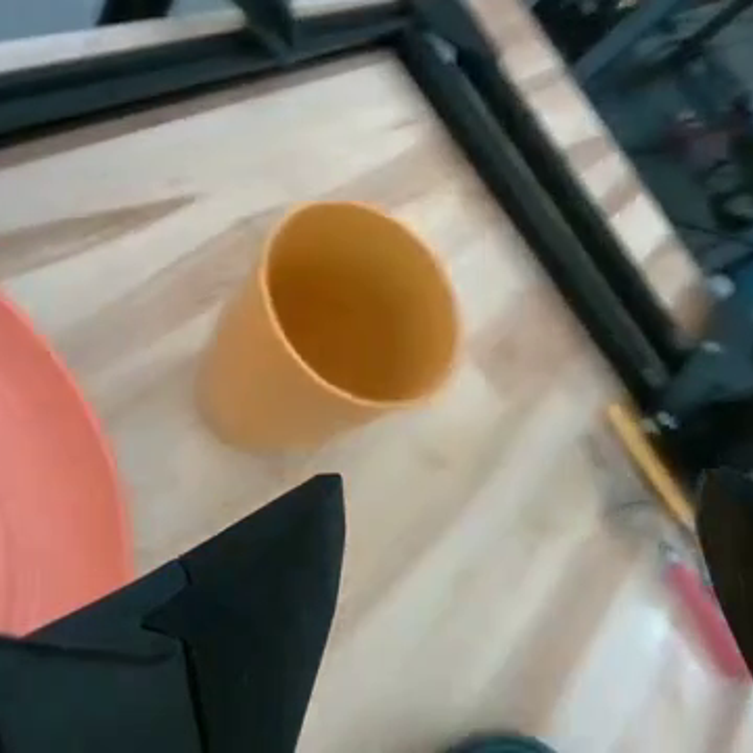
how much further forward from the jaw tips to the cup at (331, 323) About 0.185 m along the axis.
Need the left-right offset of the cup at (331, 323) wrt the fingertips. 0.065 m to the left to line up with the cup at (331, 323).
